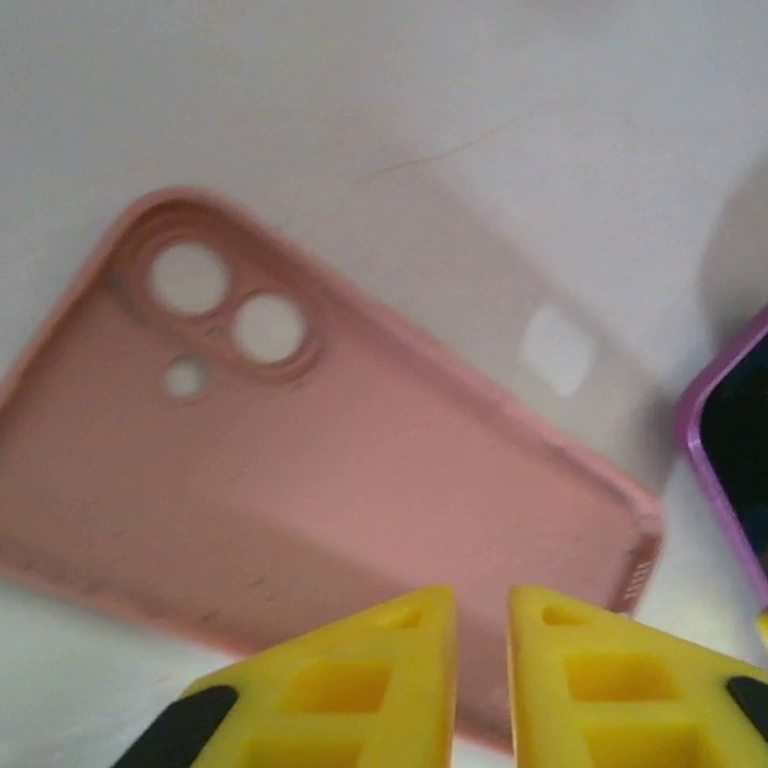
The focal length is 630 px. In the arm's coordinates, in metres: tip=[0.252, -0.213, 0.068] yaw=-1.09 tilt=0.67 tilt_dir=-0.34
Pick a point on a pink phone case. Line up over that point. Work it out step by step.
Pink phone case: pixel (279, 464)
Going straight down, the gripper lands at: (366, 542)
Offset right in the image ~ -0.018 m
Offset up in the image ~ 0.019 m
Image right, in the arm's axes = (cos(yaw), sin(yaw)) = (cos(-1.09), sin(-1.09)) = (0.462, -0.887)
Image up, in the arm's axes = (-sin(yaw), cos(yaw)) = (0.887, 0.462)
Move = offset right * image right + offset up * image up = -0.018 * (0.462, -0.887) + 0.019 * (0.887, 0.462) = (0.009, 0.025) m
Target = tip + move = (0.252, -0.213) + (0.009, 0.025) = (0.261, -0.188) m
Distance to move = sqrt(0.009**2 + 0.025**2) = 0.027 m
Already lined up (within 0.02 m)? 0.027 >= 0.02, so no
